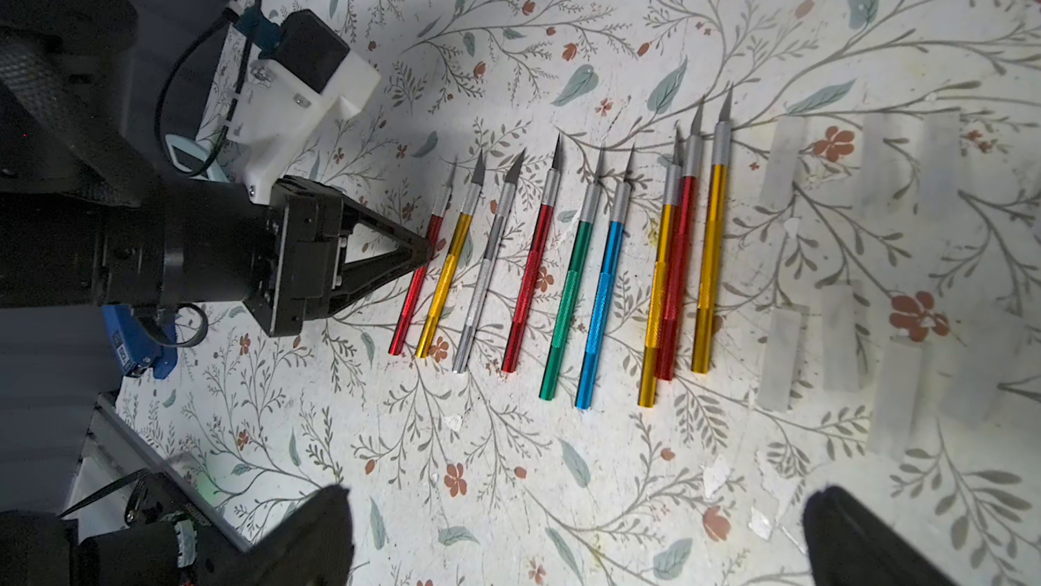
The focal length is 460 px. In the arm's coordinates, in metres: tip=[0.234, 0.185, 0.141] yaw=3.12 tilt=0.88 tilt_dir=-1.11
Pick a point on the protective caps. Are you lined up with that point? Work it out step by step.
Protective caps: pixel (781, 357)
Where the gripper would land if it went straight down: (733, 450)
Gap right in the picture ≈ 0.024 m
Gap up in the picture ≈ 0.037 m
Picture right, in the arm's axes = (cos(yaw), sin(yaw)) = (cos(3.12), sin(3.12)) = (-1.000, 0.022)
Picture up, in the arm's axes = (-sin(yaw), cos(yaw)) = (-0.022, -1.000)
Move = gap right × picture right + gap up × picture up = 0.024 × (-1.000, 0.022) + 0.037 × (-0.022, -1.000) = (-0.025, -0.036) m
Goal = tip + move = (0.234, 0.185) + (-0.025, -0.036) = (0.209, 0.149) m
Length of the move = √((-0.025)² + (-0.036)²) = 0.044 m
Lined up (within 0.02 m)? 0.044 ≥ 0.02, so no
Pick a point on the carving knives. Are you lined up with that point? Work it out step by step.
Carving knives: pixel (571, 285)
Where the gripper would land if it went straight down: (733, 450)
Gap right in the picture ≈ -0.079 m
Gap up in the picture ≈ 0.075 m
Picture right, in the arm's axes = (cos(yaw), sin(yaw)) = (cos(3.12), sin(3.12)) = (-1.000, 0.022)
Picture up, in the arm's axes = (-sin(yaw), cos(yaw)) = (-0.022, -1.000)
Move = gap right × picture right + gap up × picture up = -0.079 × (-1.000, 0.022) + 0.075 × (-0.022, -1.000) = (0.077, -0.077) m
Goal = tip + move = (0.234, 0.185) + (0.077, -0.077) = (0.311, 0.108) m
Length of the move = √(0.077² + (-0.077)²) = 0.109 m
Lined up (within 0.02 m)? 0.109 ≥ 0.02, so no
